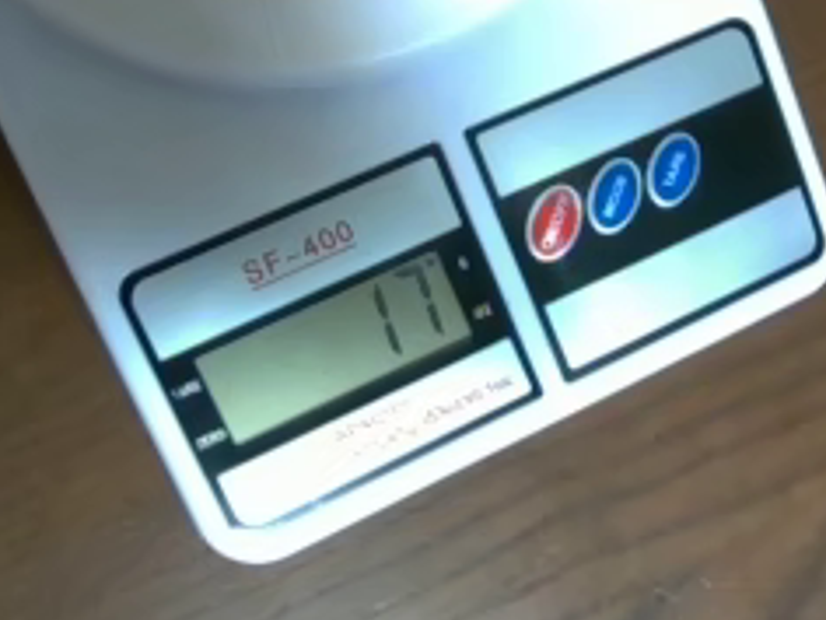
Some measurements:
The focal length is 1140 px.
Taking its longest dimension, the display measures about 5.1cm.
